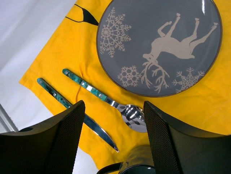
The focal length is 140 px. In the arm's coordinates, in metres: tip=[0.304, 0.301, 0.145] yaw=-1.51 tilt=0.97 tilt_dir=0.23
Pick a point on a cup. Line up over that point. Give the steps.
Cup: pixel (144, 167)
Spot straight below the gripper: (129, 101)
Error right in the picture ~ 0.030 m
Error up in the picture ~ -0.086 m
Picture right, in the arm's axes = (cos(yaw), sin(yaw)) = (cos(-1.51), sin(-1.51)) = (0.061, -0.998)
Picture up, in the arm's axes = (-sin(yaw), cos(yaw)) = (0.998, 0.061)
Move = error right * picture right + error up * picture up = 0.030 * (0.061, -0.998) + (-0.086) * (0.998, 0.061) = (-0.084, -0.035) m
Goal = tip + move = (0.304, 0.301) + (-0.084, -0.035) = (0.220, 0.266) m
Length of the move = sqrt((-0.084)**2 + (-0.035)**2) = 0.091 m
Lined up before moving (within 0.02 m)? 0.091 >= 0.02, so no
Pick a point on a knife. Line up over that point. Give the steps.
Knife: pixel (94, 127)
Spot straight below the gripper: (129, 101)
Error right in the picture ~ -0.071 m
Error up in the picture ~ -0.052 m
Picture right, in the arm's axes = (cos(yaw), sin(yaw)) = (cos(-1.51), sin(-1.51)) = (0.061, -0.998)
Picture up, in the arm's axes = (-sin(yaw), cos(yaw)) = (0.998, 0.061)
Move = error right * picture right + error up * picture up = -0.071 * (0.061, -0.998) + (-0.052) * (0.998, 0.061) = (-0.056, 0.068) m
Goal = tip + move = (0.304, 0.301) + (-0.056, 0.068) = (0.248, 0.369) m
Length of the move = sqrt((-0.056)**2 + 0.068**2) = 0.088 m
Lined up before moving (within 0.02 m)? 0.088 >= 0.02, so no
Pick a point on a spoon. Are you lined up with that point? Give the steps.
Spoon: pixel (108, 101)
Spot straight below the gripper: (129, 101)
Error right in the picture ~ -0.041 m
Error up in the picture ~ -0.001 m
Picture right, in the arm's axes = (cos(yaw), sin(yaw)) = (cos(-1.51), sin(-1.51)) = (0.061, -0.998)
Picture up, in the arm's axes = (-sin(yaw), cos(yaw)) = (0.998, 0.061)
Move = error right * picture right + error up * picture up = -0.041 * (0.061, -0.998) + (-0.001) * (0.998, 0.061) = (-0.003, 0.041) m
Goal = tip + move = (0.304, 0.301) + (-0.003, 0.041) = (0.301, 0.342) m
Length of the move = sqrt((-0.003)**2 + 0.041**2) = 0.041 m
Lined up (within 0.02 m)? 0.041 >= 0.02, so no
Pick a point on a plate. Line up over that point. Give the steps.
Plate: pixel (159, 40)
Spot straight below the gripper: (129, 101)
Error right in the picture ~ 0.055 m
Error up in the picture ~ 0.113 m
Picture right, in the arm's axes = (cos(yaw), sin(yaw)) = (cos(-1.51), sin(-1.51)) = (0.061, -0.998)
Picture up, in the arm's axes = (-sin(yaw), cos(yaw)) = (0.998, 0.061)
Move = error right * picture right + error up * picture up = 0.055 * (0.061, -0.998) + 0.113 * (0.998, 0.061) = (0.116, -0.048) m
Goal = tip + move = (0.304, 0.301) + (0.116, -0.048) = (0.420, 0.253) m
Length of the move = sqrt(0.116**2 + (-0.048)**2) = 0.126 m
Lined up before moving (within 0.02 m)? 0.126 >= 0.02, so no
